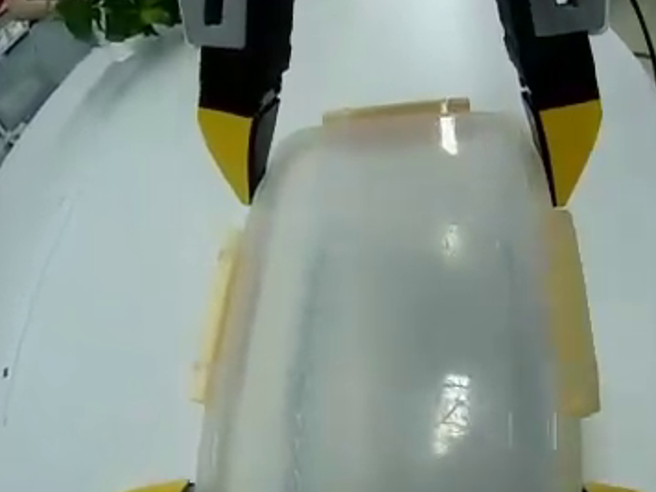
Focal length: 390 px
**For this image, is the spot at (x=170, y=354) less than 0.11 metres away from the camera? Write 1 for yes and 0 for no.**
0

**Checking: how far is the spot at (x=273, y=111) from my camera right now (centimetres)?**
Roughly 13.9 centimetres

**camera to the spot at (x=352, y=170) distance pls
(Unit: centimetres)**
Roughly 15.4 centimetres

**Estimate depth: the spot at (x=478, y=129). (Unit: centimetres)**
Roughly 14.7 centimetres

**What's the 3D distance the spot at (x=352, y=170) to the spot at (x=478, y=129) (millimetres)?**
Roughly 54 millimetres

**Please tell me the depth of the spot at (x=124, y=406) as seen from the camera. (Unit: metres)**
Roughly 0.209 metres

